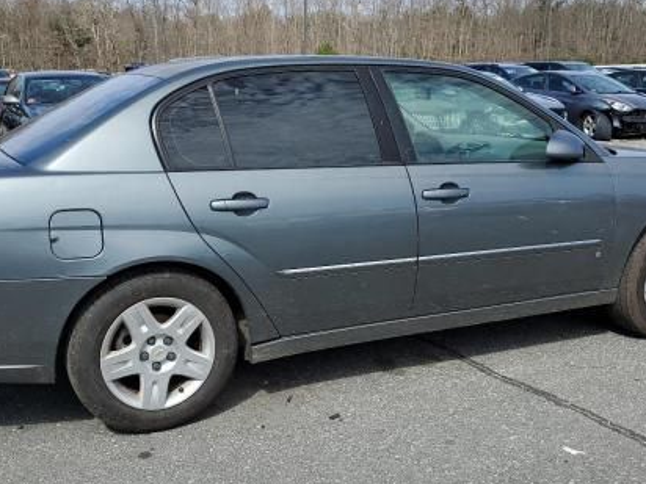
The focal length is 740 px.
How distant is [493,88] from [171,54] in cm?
6076

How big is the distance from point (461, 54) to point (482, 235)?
64.8m

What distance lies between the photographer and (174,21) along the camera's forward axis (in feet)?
204

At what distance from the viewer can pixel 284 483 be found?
113 inches

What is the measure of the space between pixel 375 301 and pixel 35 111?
895 centimetres

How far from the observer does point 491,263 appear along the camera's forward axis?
3.88m

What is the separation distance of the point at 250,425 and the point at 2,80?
16.1 m

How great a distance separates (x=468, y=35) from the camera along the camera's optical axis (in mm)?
65968

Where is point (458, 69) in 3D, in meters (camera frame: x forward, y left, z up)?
(4.07, -0.73, 0.93)

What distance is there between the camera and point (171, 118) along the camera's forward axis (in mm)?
3280

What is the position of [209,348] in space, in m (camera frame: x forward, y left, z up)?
(3.32, 0.51, -0.48)

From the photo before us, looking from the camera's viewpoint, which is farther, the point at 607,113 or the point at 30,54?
the point at 30,54

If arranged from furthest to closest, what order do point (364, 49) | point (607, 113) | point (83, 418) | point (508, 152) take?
point (364, 49)
point (607, 113)
point (508, 152)
point (83, 418)

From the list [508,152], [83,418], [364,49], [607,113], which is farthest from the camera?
[364,49]

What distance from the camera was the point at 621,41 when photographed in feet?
213

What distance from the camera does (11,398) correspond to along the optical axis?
3.56 metres

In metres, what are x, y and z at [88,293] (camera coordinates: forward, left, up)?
(3.06, 0.98, -0.22)

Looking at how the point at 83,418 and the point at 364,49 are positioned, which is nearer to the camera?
the point at 83,418

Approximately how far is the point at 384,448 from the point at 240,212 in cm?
119

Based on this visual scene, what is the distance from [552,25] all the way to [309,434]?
69.5 meters

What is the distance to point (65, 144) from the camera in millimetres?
3138

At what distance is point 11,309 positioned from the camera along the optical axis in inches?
117

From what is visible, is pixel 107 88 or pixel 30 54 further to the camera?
pixel 30 54
